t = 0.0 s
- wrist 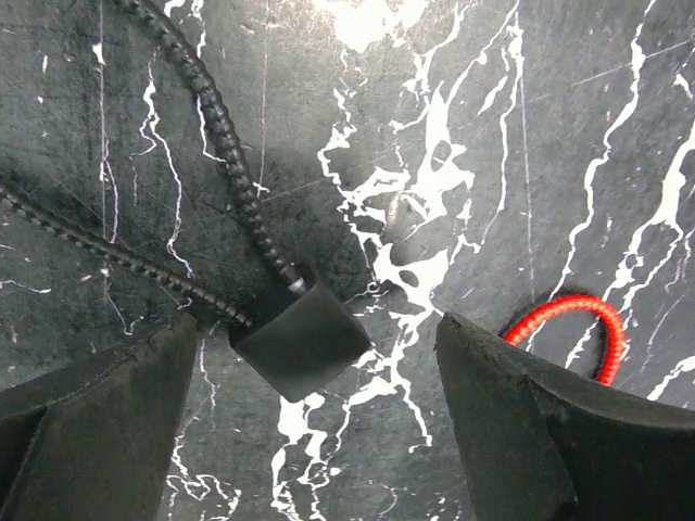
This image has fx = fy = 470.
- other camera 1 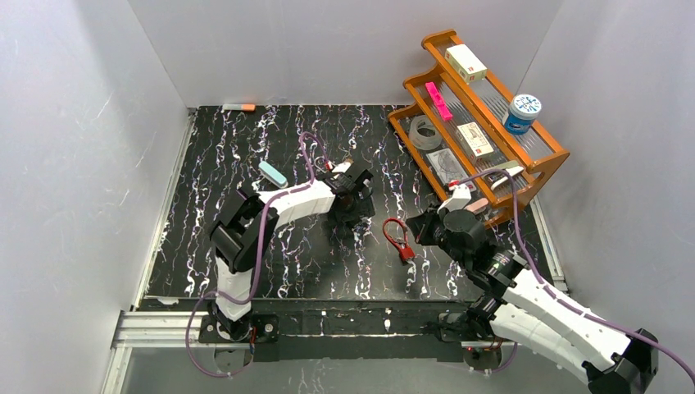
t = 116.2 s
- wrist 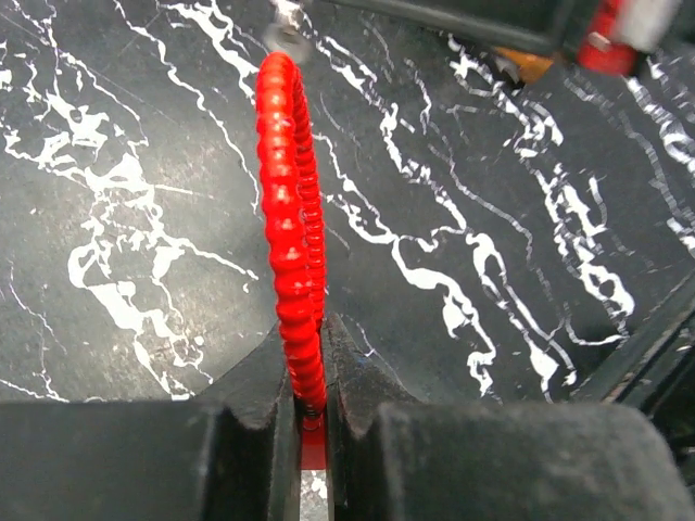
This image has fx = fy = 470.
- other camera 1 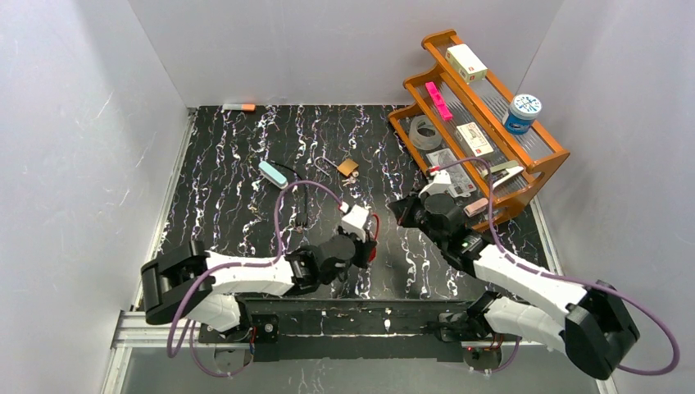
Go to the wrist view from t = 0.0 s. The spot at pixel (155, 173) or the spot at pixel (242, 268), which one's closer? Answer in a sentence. Looking at the spot at pixel (242, 268) and the spot at pixel (155, 173), the camera sits closer to the spot at pixel (155, 173).
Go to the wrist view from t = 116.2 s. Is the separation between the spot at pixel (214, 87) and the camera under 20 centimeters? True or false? False.
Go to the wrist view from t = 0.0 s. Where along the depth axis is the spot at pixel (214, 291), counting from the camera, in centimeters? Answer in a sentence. From the lens, the spot at pixel (214, 291) is about 14.5 centimeters away.
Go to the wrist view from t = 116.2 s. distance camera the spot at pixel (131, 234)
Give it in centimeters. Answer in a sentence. In camera coordinates, the spot at pixel (131, 234) has a depth of 23.1 centimeters.
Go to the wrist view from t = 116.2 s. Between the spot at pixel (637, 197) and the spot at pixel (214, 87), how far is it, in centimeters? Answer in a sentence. The distance separating the spot at pixel (214, 87) and the spot at pixel (637, 197) is roughly 30.6 centimeters.
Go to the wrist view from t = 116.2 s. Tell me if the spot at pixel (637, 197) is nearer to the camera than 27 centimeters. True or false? False.
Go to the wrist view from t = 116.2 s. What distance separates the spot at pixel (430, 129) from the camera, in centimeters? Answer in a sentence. From the lens, the spot at pixel (430, 129) is about 31.2 centimeters away.
